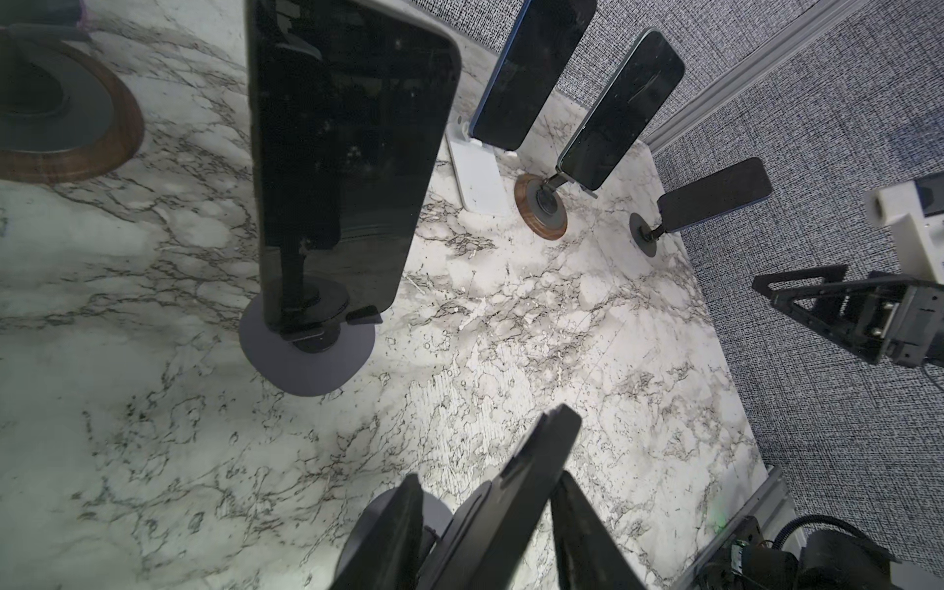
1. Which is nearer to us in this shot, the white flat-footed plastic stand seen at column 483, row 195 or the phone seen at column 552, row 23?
The phone.
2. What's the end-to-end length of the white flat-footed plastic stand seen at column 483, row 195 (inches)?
4.7 in.
